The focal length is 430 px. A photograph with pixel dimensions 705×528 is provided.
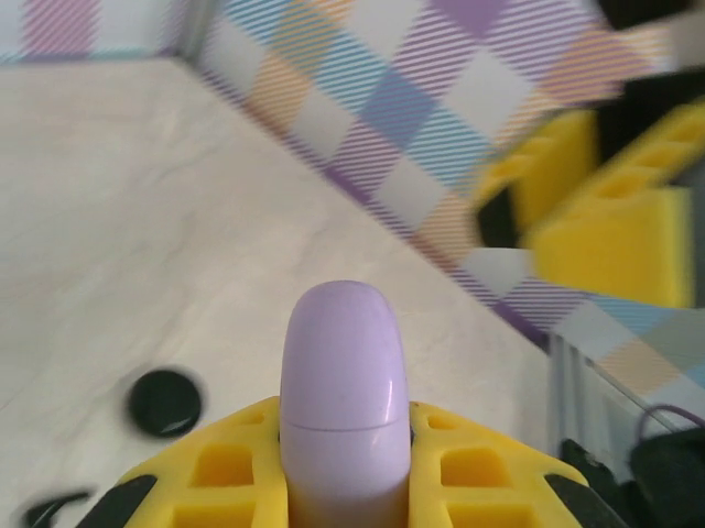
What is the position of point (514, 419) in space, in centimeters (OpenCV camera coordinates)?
(18.8, 17.2, 48.0)

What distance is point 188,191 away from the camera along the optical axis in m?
0.459

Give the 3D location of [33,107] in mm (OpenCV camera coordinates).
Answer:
(-310, -157, 424)

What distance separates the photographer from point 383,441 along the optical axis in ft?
0.195

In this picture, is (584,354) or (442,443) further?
(584,354)

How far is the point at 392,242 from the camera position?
1.985 ft

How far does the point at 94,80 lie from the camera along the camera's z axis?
1.657 feet

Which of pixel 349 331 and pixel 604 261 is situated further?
pixel 604 261

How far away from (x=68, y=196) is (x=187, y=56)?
421 millimetres

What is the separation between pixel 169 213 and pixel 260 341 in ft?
0.523

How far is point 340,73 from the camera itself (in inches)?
25.08

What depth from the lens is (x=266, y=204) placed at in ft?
1.690

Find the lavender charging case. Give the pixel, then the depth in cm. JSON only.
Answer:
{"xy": [343, 385], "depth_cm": 6.1}

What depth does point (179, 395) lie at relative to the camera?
28.5 centimetres

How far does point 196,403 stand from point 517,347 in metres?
0.449

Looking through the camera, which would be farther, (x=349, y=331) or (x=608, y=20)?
(x=608, y=20)

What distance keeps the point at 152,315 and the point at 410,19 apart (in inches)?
19.55

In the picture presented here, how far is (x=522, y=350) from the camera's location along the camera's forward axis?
59.0 centimetres
